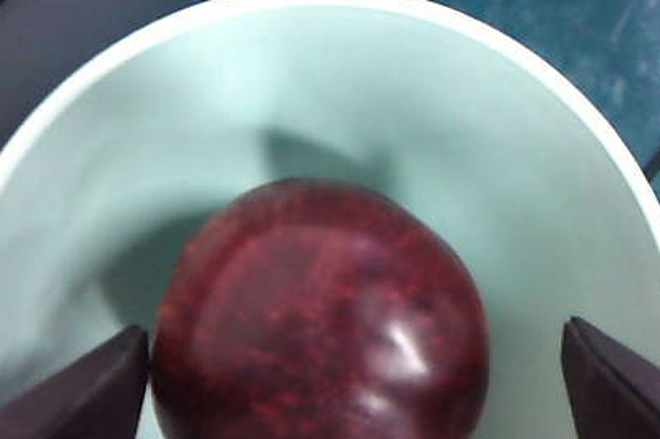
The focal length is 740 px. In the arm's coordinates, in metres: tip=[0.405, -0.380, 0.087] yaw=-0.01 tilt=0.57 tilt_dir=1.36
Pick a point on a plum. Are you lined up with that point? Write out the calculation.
Plum: at (355, 332)
Spot straight below the gripper: (364, 342)
Error right in the picture ≈ -0.003 m
Error up in the picture ≈ 0.002 m
Picture right, in the arm's axes = (cos(yaw), sin(yaw)) = (cos(-0.01), sin(-0.01)) = (1.000, -0.010)
Picture up, in the arm's axes = (-sin(yaw), cos(yaw)) = (0.010, 1.000)
Move = error right × picture right + error up × picture up = -0.003 × (1.000, -0.010) + 0.002 × (0.010, 1.000) = (-0.003, 0.002) m
Goal = tip + move = (0.405, -0.380) + (-0.003, 0.002) = (0.402, -0.378) m
Length of the move = √((-0.003)² + 0.002²) = 0.004 m
Lined up (within 0.02 m)? 0.004 < 0.02, so yes
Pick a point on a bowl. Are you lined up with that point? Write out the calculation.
Bowl: at (558, 148)
Spot straight below the gripper: (364, 342)
Error right in the picture ≈ 0.037 m
Error up in the picture ≈ 0.034 m
Picture right, in the arm's axes = (cos(yaw), sin(yaw)) = (cos(-0.01), sin(-0.01)) = (1.000, -0.010)
Picture up, in the arm's axes = (-sin(yaw), cos(yaw)) = (0.010, 1.000)
Move = error right × picture right + error up × picture up = 0.037 × (1.000, -0.010) + 0.034 × (0.010, 1.000) = (0.037, 0.034) m
Goal = tip + move = (0.405, -0.380) + (0.037, 0.034) = (0.442, -0.346) m
Length of the move = √(0.037² + 0.034²) = 0.050 m
Lined up (within 0.02 m)? 0.050 ≥ 0.02, so no
